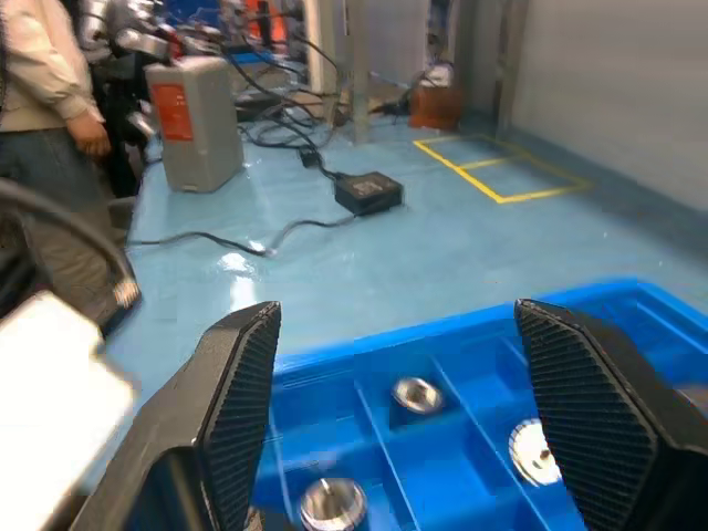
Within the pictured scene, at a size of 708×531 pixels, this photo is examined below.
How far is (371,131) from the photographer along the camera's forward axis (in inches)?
34.14

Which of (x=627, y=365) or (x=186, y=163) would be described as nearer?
(x=627, y=365)

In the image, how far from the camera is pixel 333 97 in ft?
2.790

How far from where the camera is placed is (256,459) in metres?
0.080

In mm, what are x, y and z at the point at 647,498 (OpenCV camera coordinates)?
(43, 34, 62)

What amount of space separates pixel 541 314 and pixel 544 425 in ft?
0.075

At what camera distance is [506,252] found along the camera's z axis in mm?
478

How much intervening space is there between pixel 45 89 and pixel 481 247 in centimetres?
91.6

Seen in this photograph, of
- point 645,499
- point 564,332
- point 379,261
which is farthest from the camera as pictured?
point 379,261

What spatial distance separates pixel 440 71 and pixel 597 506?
0.964 m

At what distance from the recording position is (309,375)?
0.869 ft

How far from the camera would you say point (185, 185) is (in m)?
0.612

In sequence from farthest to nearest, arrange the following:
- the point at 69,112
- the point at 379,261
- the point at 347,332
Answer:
the point at 69,112
the point at 379,261
the point at 347,332

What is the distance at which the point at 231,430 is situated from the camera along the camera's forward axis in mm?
69

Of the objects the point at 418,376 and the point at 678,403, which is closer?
the point at 678,403

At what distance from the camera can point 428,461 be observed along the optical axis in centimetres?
25.5

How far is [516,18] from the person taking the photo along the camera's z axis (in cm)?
78.5

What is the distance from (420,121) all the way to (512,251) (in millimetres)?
470

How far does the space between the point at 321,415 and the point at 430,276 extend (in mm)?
210

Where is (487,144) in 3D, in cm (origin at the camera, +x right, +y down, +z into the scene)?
(25.7, -22.0, 79.5)

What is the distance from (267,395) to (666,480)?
2.65 inches

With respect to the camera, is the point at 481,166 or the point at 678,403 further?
the point at 481,166

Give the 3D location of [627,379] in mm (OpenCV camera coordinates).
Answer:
(44, 18, 68)
